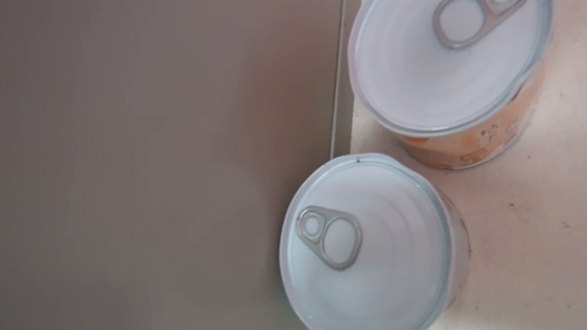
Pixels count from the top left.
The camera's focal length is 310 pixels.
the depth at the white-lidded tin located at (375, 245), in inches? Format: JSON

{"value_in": 4.9}

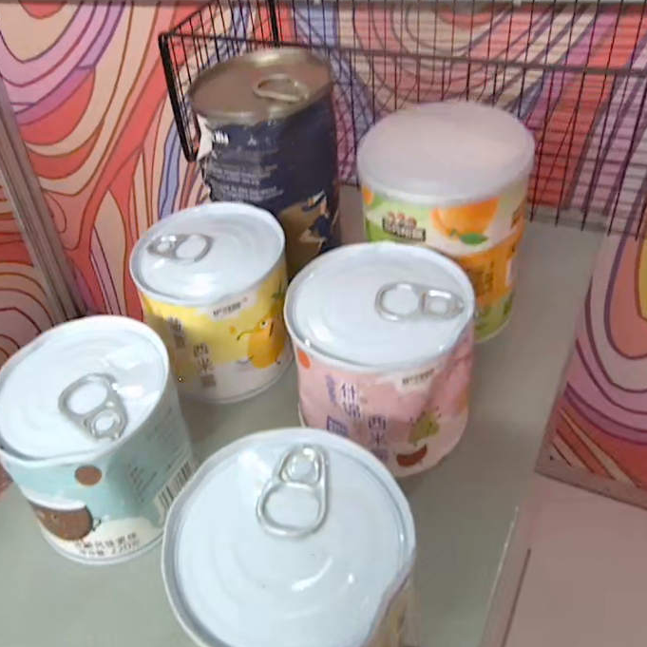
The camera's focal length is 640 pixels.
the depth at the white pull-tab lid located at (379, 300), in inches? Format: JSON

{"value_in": 10.3}

